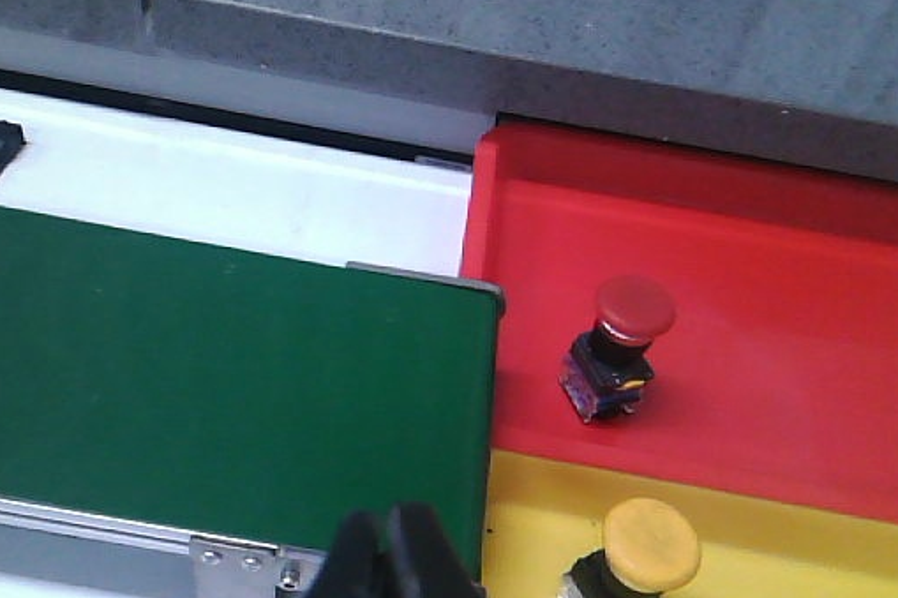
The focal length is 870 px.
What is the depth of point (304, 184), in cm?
55.9
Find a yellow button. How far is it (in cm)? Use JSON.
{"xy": [651, 544], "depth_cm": 33.6}
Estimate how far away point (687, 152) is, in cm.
54.9
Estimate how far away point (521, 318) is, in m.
0.50
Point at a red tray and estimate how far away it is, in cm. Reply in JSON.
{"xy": [800, 390], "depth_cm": 48.9}
